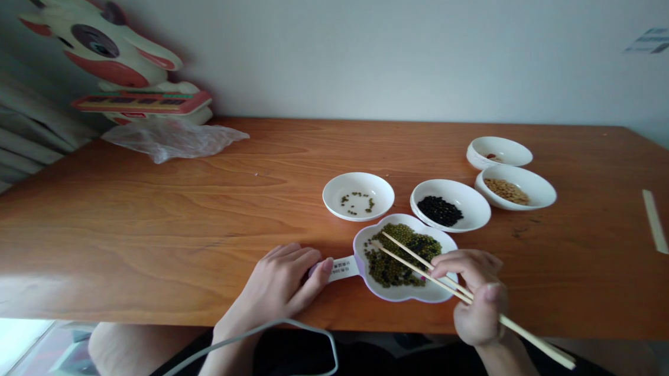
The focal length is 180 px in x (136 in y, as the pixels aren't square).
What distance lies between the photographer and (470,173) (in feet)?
1.275

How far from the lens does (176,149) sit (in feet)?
1.465

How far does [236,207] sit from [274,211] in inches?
2.99

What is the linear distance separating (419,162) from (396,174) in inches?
3.14

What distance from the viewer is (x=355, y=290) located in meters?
0.262

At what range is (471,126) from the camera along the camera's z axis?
0.497m

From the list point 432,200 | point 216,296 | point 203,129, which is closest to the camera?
point 216,296

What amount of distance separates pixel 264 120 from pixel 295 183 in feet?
1.159

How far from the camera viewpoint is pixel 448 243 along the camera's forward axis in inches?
10.30

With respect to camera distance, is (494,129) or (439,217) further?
(494,129)

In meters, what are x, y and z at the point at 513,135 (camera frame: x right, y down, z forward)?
(0.503, -0.194, 0.462)

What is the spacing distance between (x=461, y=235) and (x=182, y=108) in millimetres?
683

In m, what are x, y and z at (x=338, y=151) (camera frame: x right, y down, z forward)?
(0.010, -0.123, 0.451)

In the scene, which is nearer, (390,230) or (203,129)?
(390,230)

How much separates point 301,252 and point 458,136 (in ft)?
1.755

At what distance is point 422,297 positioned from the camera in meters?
0.220

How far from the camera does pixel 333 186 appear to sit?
320 mm

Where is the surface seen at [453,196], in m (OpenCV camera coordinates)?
(0.214, 0.019, 0.313)

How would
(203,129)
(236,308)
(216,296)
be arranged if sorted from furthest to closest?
(203,129), (216,296), (236,308)

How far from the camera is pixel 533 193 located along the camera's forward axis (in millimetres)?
299

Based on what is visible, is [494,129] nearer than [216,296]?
No

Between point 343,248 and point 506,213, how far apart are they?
30.8cm

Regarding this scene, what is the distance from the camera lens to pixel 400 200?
35.1 centimetres
